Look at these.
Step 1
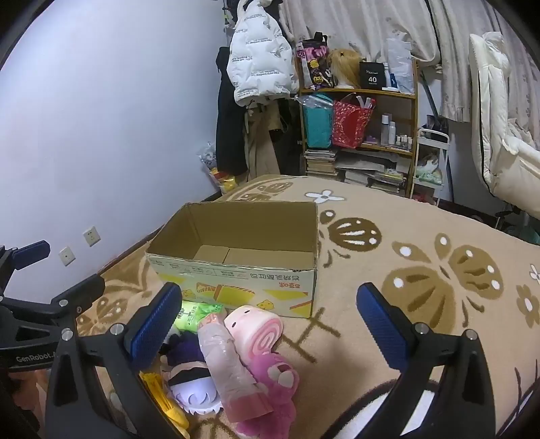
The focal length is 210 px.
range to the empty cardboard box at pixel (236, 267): 23 cm
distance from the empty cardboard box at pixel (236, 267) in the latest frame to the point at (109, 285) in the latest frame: 36 cm
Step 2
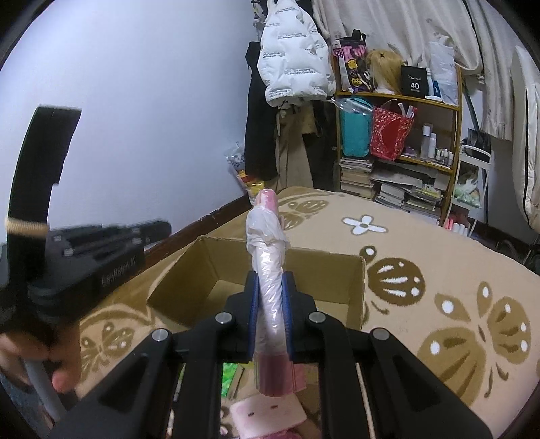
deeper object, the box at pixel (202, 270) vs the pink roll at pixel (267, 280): The box
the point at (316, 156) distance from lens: 119 cm
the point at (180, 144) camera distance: 104 cm
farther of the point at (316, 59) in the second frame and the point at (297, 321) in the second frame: The point at (316, 59) in the second frame
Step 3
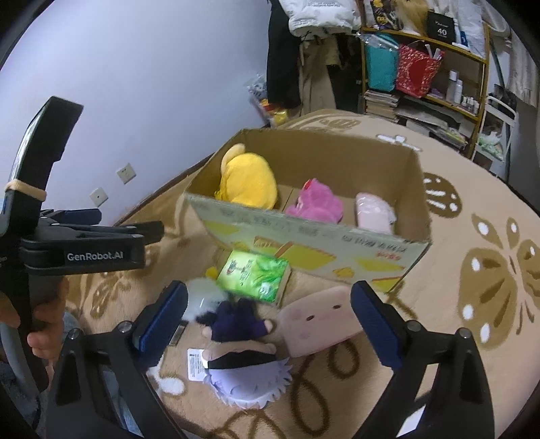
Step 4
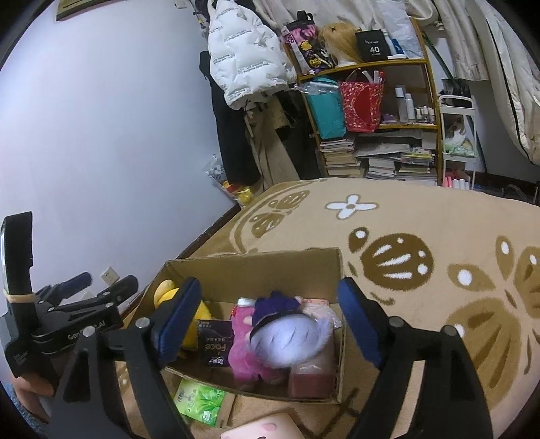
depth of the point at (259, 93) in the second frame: 96 cm
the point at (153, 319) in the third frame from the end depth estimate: 32 cm
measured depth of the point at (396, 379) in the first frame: 17 cm
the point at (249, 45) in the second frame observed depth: 83 cm
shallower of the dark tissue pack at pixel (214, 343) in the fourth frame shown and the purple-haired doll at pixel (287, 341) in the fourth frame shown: The purple-haired doll
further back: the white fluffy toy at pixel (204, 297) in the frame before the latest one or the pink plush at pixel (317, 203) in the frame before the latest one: The pink plush
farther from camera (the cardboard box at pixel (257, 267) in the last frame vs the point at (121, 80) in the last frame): The point at (121, 80) in the last frame
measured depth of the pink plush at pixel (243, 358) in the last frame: 20 cm
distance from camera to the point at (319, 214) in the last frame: 44 cm
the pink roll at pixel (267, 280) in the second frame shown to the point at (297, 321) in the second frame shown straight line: 4 cm
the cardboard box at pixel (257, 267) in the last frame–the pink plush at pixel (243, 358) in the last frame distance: 11 cm
